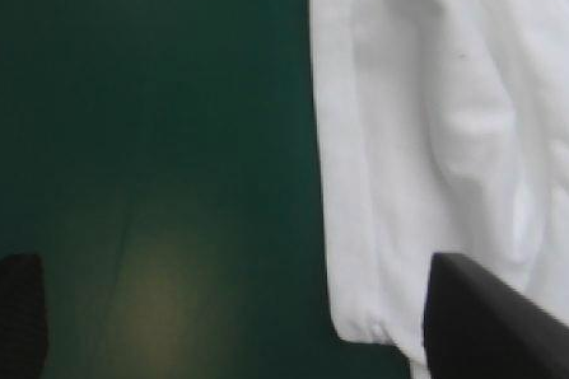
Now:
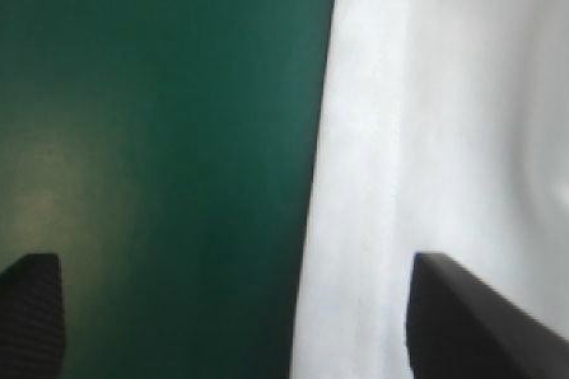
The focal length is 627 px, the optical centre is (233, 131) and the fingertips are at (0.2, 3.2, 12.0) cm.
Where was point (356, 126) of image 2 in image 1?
[340, 153]
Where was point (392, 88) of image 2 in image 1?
[355, 129]
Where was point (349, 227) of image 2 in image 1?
[347, 210]
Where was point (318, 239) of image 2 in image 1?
[331, 219]
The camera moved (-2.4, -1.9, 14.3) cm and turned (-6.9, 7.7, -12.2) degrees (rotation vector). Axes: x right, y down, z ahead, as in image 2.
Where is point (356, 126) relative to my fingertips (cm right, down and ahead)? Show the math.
Same point in image 1: (340, 153)
Lens distortion: small
With the camera's turn undone = (340, 153) rotated by (6.9, -7.7, 12.2) degrees = (256, 91)
Shift in x = 256 − 356 = -100 px
Pixels from centre = 256 − 233 = 23 px
Depth = (focal length × move right − pixels from centre × move ahead) ÷ shift = (627 × (-2.4) − 23 × 14.3) ÷ (-100) = (-1504.8 − 328.9) ÷ (-100) = -1833.7 ÷ (-100) = 18.3 cm
Right of the camera = (x − centre x) × depth ÷ focal length = (356 − 233) × 18.3 ÷ 627 = 3.6 cm
Down from the camera = (y − centre y) × depth ÷ focal length = (126 − 131) × 18.3 ÷ 627 = -0.1 cm
Offset = (right, down, depth) − fingertips = (3.6, -0.1, 18.3) − (0.2, 3.2, 12.0) = (3.4, -3.3, 6.3) cm
Would the fingertips close on that exact spot? no
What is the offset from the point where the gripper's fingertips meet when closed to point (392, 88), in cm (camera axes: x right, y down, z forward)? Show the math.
Same point in image 1: (355, 129)
Lens distortion: small
With the camera's turn undone = (355, 129) rotated by (6.9, -7.7, 12.2) degrees = (276, 71)
Shift in x = 276 − 392 = -116 px
Pixels from centre = 276 − 233 = 43 px
Depth = (focal length × move right − pixels from centre × move ahead) ÷ shift = (627 × (-2.4) − 43 × 14.3) ÷ (-116) = (-1504.8 − 614.9) ÷ (-116) = -2119.7 ÷ (-116) = 18.3 cm
Right of the camera = (x − centre x) × depth ÷ focal length = (392 − 233) × 18.3 ÷ 627 = 4.6 cm
Down from the camera = (y − centre y) × depth ÷ focal length = (88 − 131) × 18.3 ÷ 627 = -1.3 cm
Offset = (right, down, depth) − fingertips = (4.6, -1.3, 18.3) − (0.2, 3.2, 12.0) = (4.4, -4.5, 6.3) cm
Would the fingertips close on that exact spot? no
